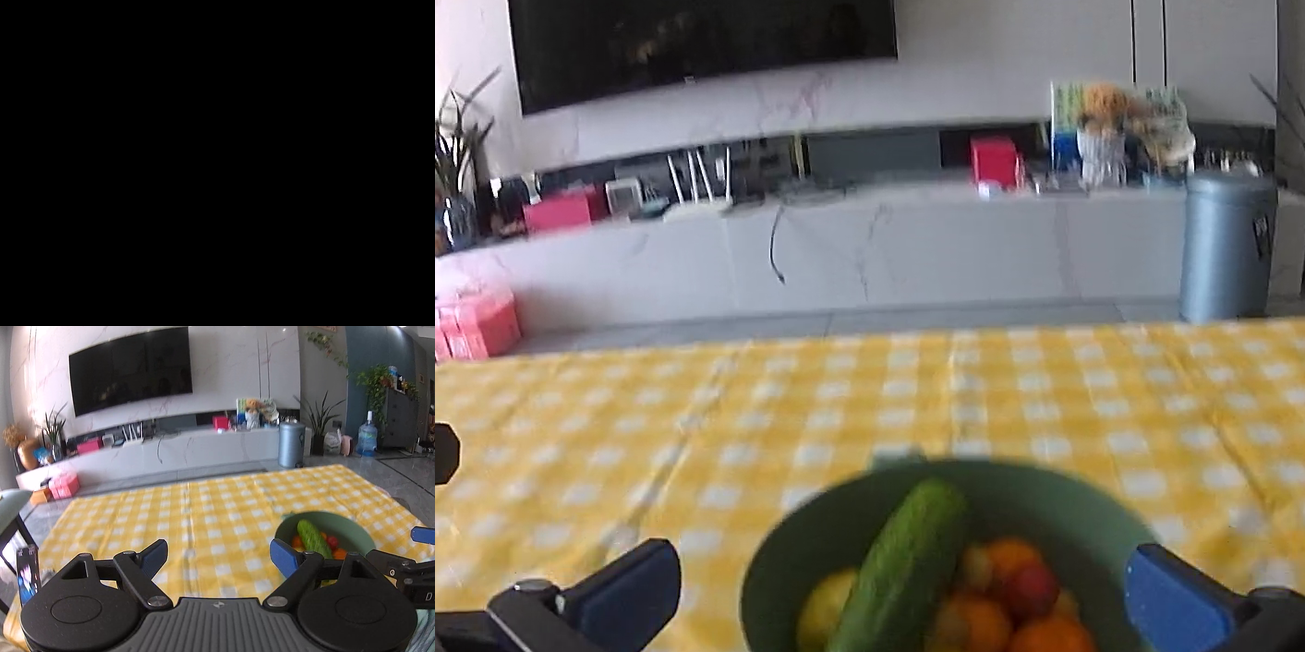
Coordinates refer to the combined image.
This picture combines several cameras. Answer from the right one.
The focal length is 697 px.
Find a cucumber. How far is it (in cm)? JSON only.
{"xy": [902, 584], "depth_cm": 27.8}
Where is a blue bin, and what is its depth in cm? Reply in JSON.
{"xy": [1231, 246], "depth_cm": 158.6}
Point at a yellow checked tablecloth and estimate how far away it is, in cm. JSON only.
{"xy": [824, 426], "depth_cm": 58.9}
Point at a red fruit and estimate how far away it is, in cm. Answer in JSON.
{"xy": [1032, 588], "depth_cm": 33.2}
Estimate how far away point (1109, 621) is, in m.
0.336
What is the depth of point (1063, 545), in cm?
37.1
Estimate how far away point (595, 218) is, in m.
2.040
